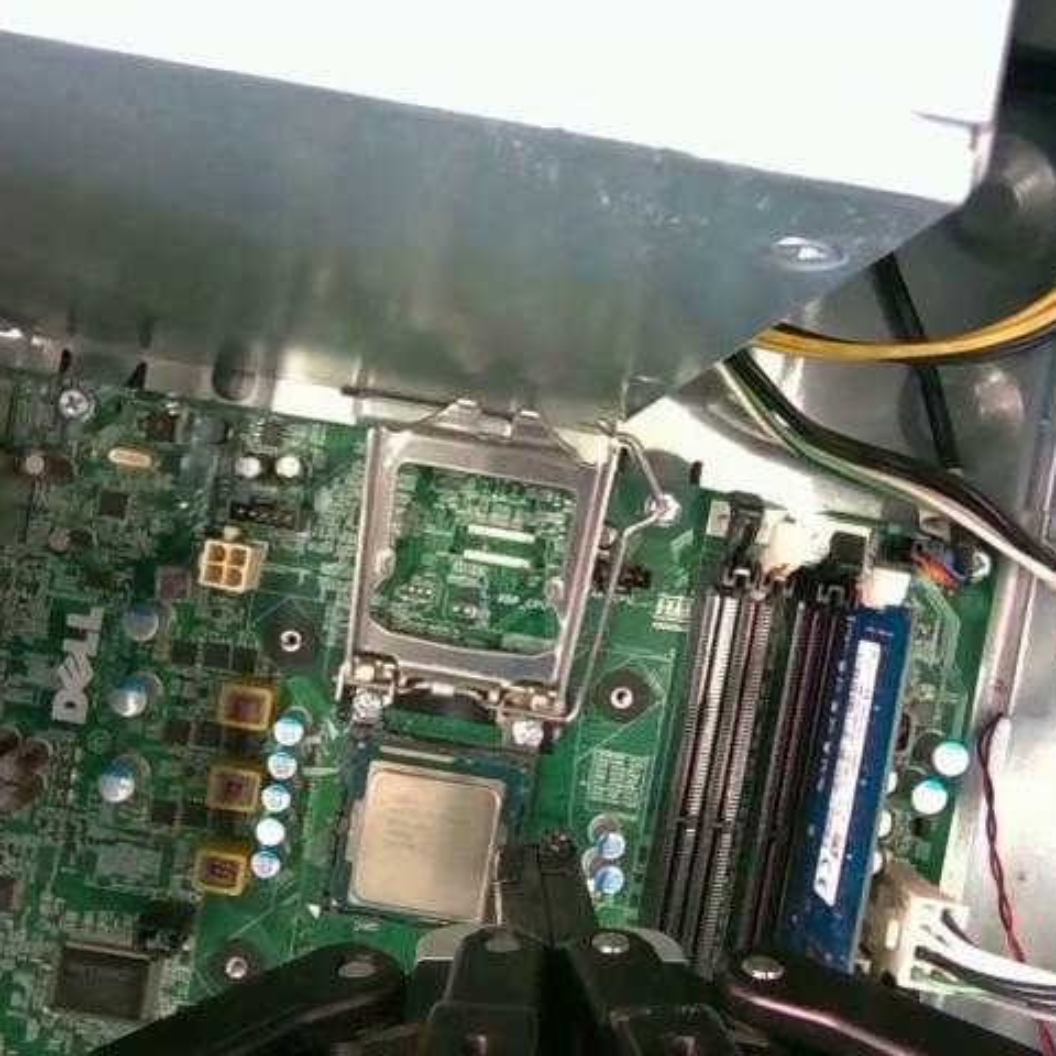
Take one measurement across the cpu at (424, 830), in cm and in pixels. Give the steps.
Physical size ~ 3.3 cm
Endpoints: (411, 913), (434, 772)
Size in the image = sqrt((434 - 411)**2 + (913 - 772)**2) = 143 px
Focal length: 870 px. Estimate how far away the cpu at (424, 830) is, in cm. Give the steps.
Depth = focal length * physical size / size in the image = 870 * 3.3 / 143 = 20.1 cm
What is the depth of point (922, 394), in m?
0.207
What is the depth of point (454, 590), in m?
0.196
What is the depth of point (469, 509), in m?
0.196
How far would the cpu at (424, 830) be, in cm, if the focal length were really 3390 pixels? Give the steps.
Depth = focal length * physical size / size in the image = 3390 * 3.3 / 143 = 78.2 cm
